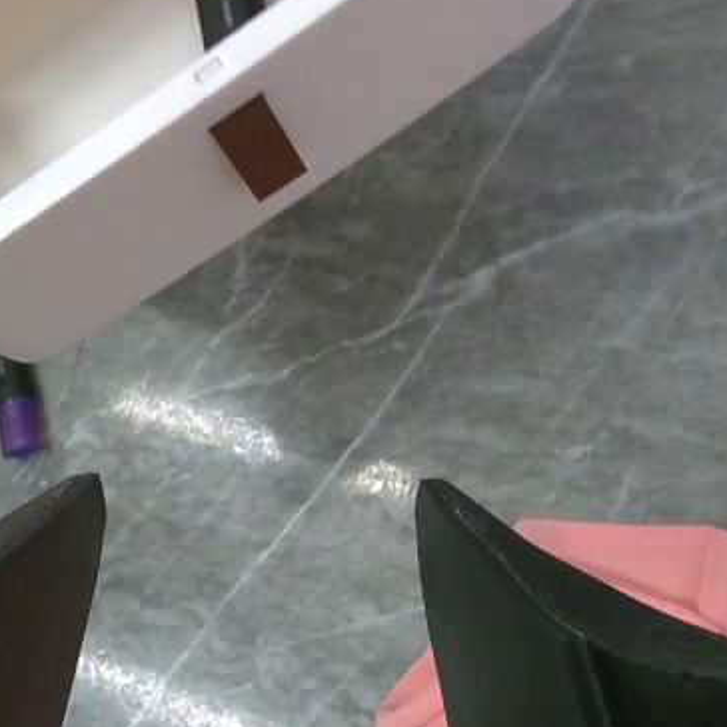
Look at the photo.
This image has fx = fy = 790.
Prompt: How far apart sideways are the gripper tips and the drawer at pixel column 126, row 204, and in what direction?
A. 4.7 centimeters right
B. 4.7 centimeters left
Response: B.

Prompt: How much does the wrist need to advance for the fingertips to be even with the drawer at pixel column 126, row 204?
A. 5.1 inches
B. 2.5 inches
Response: A.

